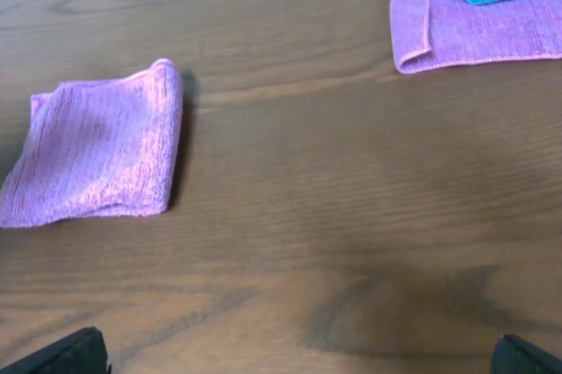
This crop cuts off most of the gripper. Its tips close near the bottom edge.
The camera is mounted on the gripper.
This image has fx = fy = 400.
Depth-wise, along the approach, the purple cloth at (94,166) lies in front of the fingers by 25.1 cm.
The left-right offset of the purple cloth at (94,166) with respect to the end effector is 17.3 cm to the left.
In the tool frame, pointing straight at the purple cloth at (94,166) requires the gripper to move down.
